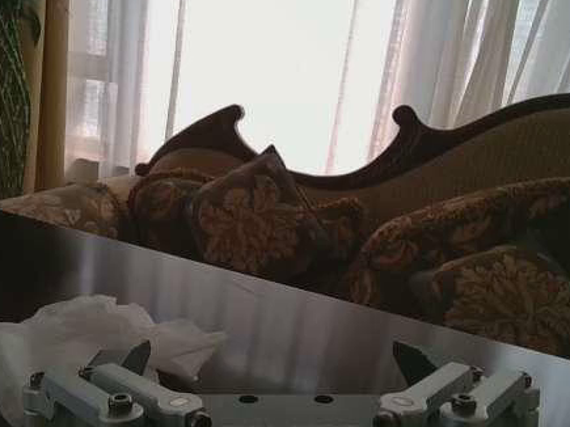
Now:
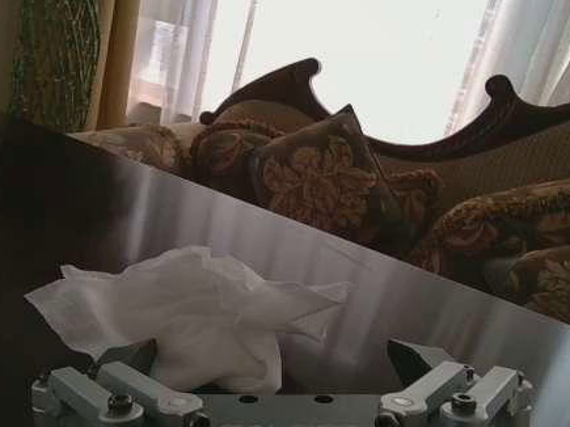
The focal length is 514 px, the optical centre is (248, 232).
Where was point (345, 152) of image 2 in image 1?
[272, 189]
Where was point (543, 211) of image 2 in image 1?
[454, 224]
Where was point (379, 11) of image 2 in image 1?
[294, 55]
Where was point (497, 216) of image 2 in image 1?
[415, 233]
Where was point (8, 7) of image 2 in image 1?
out of view
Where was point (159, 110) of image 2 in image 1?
[96, 165]
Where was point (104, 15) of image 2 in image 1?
[32, 80]
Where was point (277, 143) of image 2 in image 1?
[208, 187]
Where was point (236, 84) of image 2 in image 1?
[168, 134]
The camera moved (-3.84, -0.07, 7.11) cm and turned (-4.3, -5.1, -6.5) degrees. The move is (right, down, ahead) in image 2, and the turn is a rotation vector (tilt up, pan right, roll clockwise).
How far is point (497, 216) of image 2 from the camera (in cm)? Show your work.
In image 1: (415, 233)
Lens distortion: small
Without the rotation = (415, 233) rotated by (4.3, 5.1, 6.5) degrees = (468, 216)
Shift in x = 468 - 497 = -29 px
Pixels from centre = 468 - 248 = 220 px
Depth = (focal length · move right - pixels from centre · move ahead) / shift = (514 · (-3.84) - 220 · 7.11) / (-29) = (-1973.76 - 1564.2) / (-29) = -3537.96 / (-29) = 122.0 cm
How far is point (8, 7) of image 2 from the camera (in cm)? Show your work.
In image 1: out of view, so can't triangulate
Depth ≈ 248.3 cm
